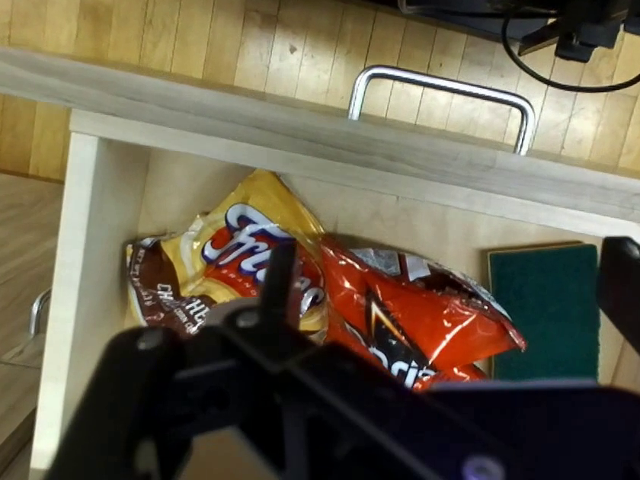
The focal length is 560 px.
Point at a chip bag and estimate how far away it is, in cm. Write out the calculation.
Location: (196, 269)
Edges: (126, 255), (319, 255)
Span in the image = 319 - 126 = 193 px
True span ≈ 11.8 cm
Depth = focal length × true span / span in the image = 560 × 11.8 / 193 = 34.2 cm
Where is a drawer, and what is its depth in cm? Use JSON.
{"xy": [142, 187], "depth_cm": 34.9}
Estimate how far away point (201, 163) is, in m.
0.352
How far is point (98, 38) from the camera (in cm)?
102.2
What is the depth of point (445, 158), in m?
0.256
